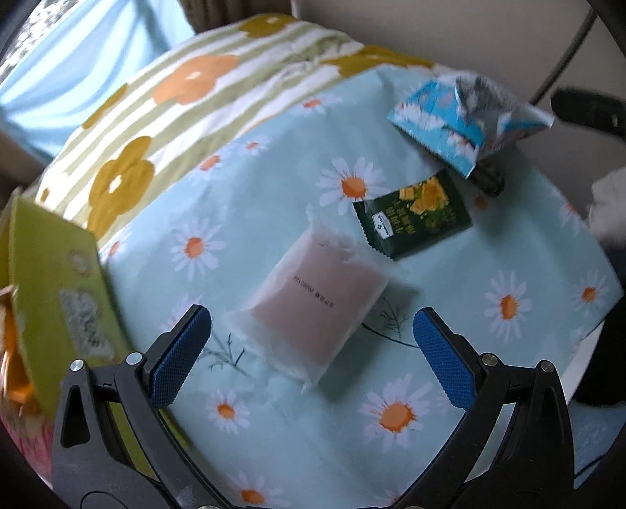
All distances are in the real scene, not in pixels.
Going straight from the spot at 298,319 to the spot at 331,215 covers 9 cm.
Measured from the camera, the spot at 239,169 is 22 cm away.
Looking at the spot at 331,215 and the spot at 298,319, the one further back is the spot at 331,215.
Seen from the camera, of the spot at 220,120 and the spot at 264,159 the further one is the spot at 220,120.
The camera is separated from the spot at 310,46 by 55 cm.
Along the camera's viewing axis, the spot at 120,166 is 47 cm out.
